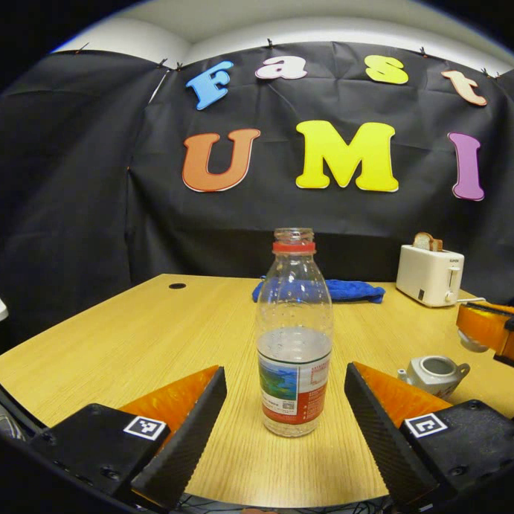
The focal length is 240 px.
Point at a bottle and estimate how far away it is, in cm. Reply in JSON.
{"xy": [294, 335], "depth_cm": 15.0}
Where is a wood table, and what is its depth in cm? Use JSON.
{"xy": [149, 335], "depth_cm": 34.8}
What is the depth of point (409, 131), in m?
0.590
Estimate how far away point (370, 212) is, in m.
0.666
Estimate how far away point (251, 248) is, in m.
0.737
